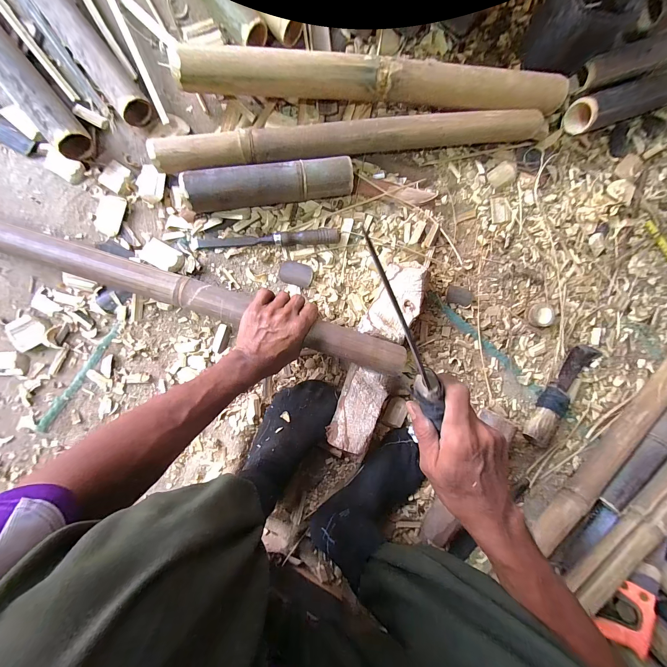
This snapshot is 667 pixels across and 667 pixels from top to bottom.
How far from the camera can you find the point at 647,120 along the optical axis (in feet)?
1.85

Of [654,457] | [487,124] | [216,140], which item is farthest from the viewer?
[654,457]

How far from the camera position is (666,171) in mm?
582

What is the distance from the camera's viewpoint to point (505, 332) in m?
0.56

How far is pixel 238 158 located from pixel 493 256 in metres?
0.49

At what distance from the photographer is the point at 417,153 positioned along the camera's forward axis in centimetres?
52.5

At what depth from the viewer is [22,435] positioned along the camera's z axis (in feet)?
1.50

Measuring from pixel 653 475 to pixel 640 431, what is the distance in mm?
78

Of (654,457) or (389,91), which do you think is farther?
(654,457)

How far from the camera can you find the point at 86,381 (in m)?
0.46

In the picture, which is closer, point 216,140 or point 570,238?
point 216,140

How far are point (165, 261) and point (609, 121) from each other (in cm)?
85.8

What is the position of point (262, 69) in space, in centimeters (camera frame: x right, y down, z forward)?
(-10.7, -39.5, 42.5)

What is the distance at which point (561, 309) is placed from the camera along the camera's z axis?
0.56m

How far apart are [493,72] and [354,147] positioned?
261mm

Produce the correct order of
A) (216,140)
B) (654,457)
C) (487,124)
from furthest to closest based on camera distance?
(654,457), (487,124), (216,140)

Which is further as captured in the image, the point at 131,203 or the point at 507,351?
the point at 507,351

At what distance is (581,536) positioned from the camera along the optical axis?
57.2 centimetres

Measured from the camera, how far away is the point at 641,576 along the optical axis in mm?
502

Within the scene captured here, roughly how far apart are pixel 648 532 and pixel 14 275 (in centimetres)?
113.2

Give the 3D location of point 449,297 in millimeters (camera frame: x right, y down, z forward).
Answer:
(219, -68, 534)

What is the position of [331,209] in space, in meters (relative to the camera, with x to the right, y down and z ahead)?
(-0.003, -0.220, 0.505)

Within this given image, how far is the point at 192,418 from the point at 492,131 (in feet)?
2.13
